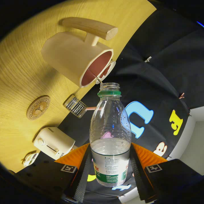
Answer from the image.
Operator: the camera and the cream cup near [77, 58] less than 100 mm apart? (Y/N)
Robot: Y
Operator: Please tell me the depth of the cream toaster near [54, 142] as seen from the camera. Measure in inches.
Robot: 12.0 in
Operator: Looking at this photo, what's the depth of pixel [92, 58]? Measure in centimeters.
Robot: 6.5 cm
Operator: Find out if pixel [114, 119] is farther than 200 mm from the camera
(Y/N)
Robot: N
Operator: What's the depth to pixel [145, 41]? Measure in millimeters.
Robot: 705 mm
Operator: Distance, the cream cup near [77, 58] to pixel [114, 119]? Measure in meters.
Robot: 0.084 m
